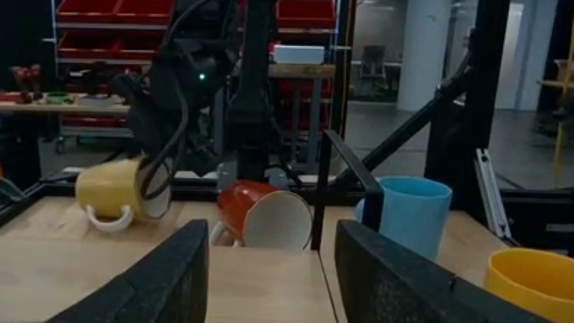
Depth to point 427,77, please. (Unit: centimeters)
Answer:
around 468.7 cm
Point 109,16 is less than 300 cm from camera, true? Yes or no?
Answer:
no
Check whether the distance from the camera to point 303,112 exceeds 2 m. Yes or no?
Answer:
yes
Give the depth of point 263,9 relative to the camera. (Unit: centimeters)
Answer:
around 71.0 cm
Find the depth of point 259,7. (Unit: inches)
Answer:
around 27.9 in
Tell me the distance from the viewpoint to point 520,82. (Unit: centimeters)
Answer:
around 475.1 cm
